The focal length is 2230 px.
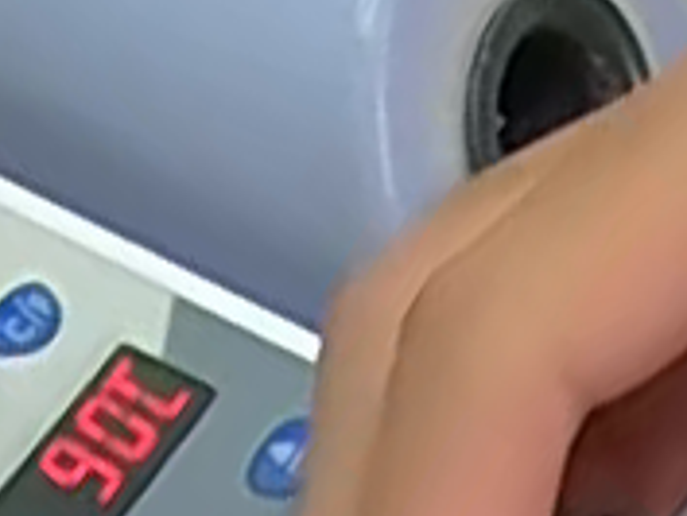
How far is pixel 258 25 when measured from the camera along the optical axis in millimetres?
289

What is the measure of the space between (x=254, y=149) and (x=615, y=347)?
0.103m

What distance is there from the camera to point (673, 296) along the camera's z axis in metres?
0.193

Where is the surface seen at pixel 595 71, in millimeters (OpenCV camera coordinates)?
(35, -26, 312)

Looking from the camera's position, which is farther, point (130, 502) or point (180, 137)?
point (180, 137)

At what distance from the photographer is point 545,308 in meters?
0.191

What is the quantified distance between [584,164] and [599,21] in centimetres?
11.6

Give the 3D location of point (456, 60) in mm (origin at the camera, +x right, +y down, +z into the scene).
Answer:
(15, -26, 289)

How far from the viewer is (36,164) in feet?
0.998

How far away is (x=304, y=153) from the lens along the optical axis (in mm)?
283

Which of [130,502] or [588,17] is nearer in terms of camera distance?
[130,502]

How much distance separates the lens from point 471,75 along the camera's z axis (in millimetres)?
290

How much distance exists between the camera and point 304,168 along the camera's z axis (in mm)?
283

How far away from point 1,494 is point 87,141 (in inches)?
2.46

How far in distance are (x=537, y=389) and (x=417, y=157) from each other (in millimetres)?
98

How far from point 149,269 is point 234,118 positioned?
2.4 centimetres

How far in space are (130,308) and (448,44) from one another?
2.13 inches

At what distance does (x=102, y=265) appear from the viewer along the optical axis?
10.96 inches

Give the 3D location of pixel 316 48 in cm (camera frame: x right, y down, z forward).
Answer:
(-0.3, -2.7, 28.4)

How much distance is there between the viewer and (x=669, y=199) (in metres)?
0.194
